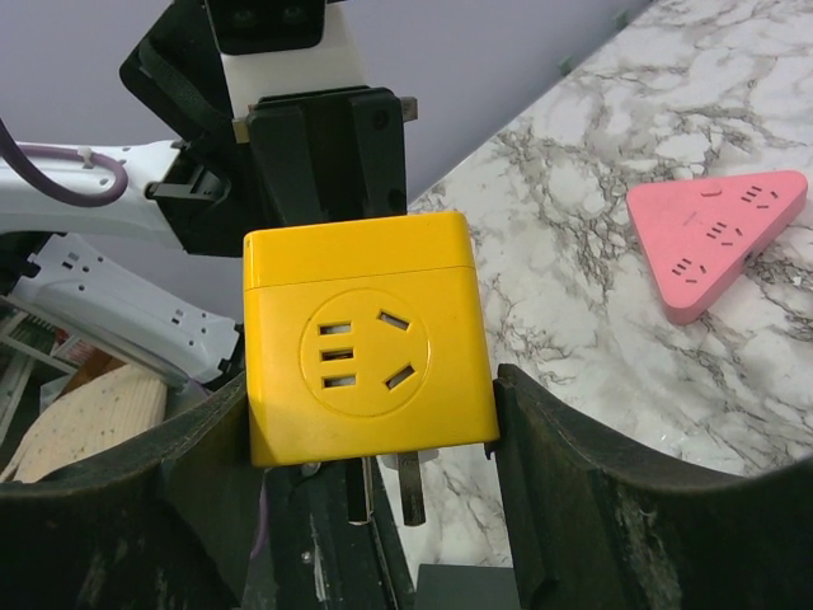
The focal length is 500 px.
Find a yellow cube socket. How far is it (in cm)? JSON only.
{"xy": [362, 319], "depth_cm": 12.0}
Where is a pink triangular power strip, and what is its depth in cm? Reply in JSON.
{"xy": [718, 234], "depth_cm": 40.6}
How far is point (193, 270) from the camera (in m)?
0.80
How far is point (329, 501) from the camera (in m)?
0.54
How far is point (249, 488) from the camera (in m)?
0.11
